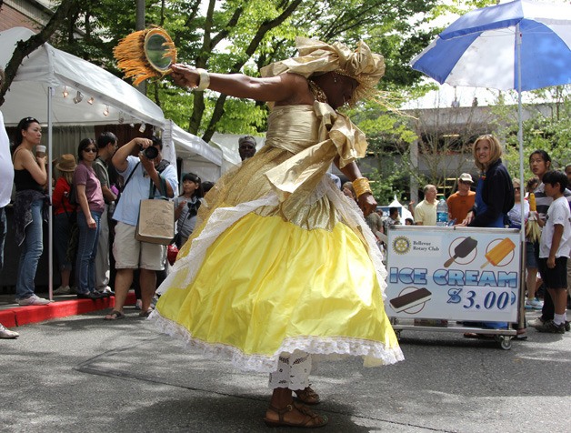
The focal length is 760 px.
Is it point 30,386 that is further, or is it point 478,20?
point 478,20

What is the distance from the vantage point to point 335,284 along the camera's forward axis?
3574mm

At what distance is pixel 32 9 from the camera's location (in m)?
21.5

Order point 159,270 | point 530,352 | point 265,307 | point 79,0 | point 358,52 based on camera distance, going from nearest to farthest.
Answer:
point 265,307 < point 358,52 < point 530,352 < point 159,270 < point 79,0

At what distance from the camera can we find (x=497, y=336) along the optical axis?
687 cm

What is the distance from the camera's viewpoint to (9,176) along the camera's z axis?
573 centimetres

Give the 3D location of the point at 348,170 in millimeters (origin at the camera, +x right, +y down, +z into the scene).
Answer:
(357, -259, 4305)

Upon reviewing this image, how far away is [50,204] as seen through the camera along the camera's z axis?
289 inches

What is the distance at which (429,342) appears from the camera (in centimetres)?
696

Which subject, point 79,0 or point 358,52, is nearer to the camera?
point 358,52

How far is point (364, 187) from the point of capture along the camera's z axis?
4262 millimetres

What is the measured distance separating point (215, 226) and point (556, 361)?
11.6 ft

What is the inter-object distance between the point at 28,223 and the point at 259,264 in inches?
159

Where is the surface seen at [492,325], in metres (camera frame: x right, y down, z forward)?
(1.88, 0.99, 6.94)

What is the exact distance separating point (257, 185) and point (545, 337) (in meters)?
4.75

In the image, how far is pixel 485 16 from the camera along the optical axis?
278 inches

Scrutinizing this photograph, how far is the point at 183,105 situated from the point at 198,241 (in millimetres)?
15628

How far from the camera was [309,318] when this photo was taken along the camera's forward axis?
11.4ft

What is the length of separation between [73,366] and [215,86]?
2.44 metres

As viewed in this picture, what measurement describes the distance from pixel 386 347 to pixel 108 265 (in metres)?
6.33

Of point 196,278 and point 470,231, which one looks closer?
point 196,278

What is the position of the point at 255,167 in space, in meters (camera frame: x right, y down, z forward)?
(-0.16, -0.26, 4.11)

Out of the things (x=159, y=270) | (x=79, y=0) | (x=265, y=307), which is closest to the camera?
(x=265, y=307)
